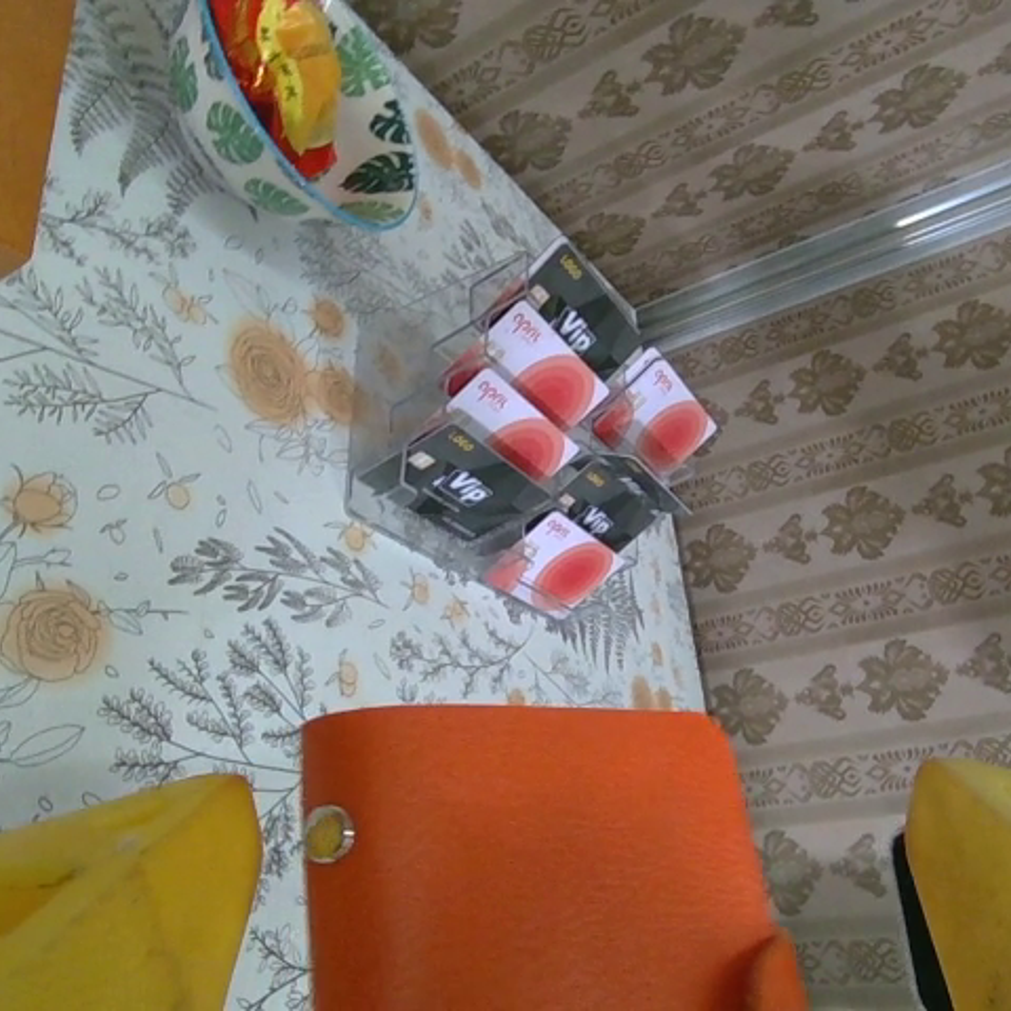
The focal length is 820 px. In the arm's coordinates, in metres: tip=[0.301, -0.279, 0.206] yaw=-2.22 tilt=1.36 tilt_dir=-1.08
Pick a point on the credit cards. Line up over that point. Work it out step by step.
Credit cards: at (540, 453)
Spot straight below the gripper: (470, 826)
Gap right in the image: about 0.184 m
Gap up in the image: about 0.239 m
Image right, in the arm's axes = (cos(yaw), sin(yaw)) = (cos(-2.22), sin(-2.22)) = (-0.605, -0.797)
Image up, in the arm's axes = (-sin(yaw), cos(yaw)) = (0.797, -0.605)
Move = gap right * image right + gap up * image up = 0.184 * (-0.605, -0.797) + 0.239 * (0.797, -0.605) = (0.079, -0.291) m
Target = tip + move = (0.301, -0.279) + (0.079, -0.291) = (0.380, -0.570) m
Length of the move = sqrt(0.079^2 + (-0.291)^2) = 0.302 m
Already lined up (within 0.02 m)? 0.302 >= 0.02, so no
